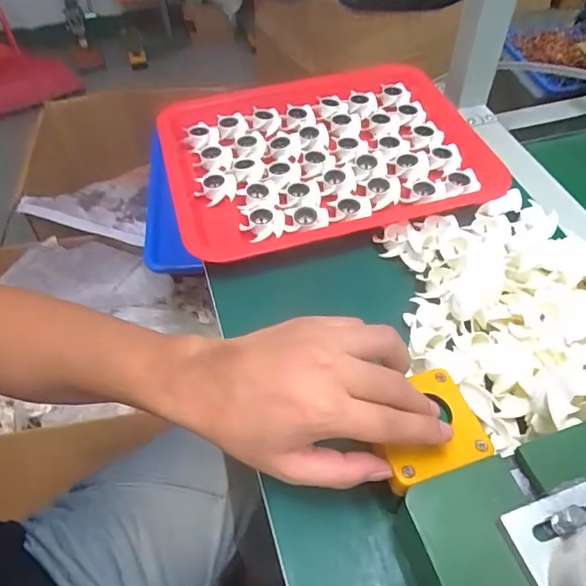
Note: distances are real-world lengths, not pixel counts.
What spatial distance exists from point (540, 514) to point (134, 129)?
1.26 metres

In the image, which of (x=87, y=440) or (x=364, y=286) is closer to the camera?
(x=364, y=286)

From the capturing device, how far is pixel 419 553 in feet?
1.07

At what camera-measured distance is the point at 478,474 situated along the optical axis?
307mm

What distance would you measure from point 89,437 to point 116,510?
0.27m

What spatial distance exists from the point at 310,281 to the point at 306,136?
7.75 inches

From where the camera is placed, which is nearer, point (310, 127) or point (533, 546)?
point (533, 546)

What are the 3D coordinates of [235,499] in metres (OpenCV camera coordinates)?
(-0.066, 0.240, 0.591)

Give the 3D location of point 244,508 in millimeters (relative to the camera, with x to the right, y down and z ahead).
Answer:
(-57, 250, 592)

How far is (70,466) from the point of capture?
29.46 inches

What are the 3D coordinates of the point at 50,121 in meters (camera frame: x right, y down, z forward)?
(-0.615, -0.435, 1.292)

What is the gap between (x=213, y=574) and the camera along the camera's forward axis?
54.6 cm

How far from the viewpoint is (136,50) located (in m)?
2.22

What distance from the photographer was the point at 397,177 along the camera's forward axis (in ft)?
1.74

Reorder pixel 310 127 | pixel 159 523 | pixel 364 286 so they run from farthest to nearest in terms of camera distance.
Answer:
pixel 310 127, pixel 159 523, pixel 364 286

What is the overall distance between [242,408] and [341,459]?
68mm

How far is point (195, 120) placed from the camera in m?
0.61

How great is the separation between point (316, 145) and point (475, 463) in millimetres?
383

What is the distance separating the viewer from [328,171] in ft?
1.76

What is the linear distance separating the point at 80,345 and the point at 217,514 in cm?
29.8

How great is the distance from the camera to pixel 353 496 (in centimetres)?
34.5

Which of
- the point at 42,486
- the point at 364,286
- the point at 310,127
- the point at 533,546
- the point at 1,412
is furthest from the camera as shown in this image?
the point at 1,412
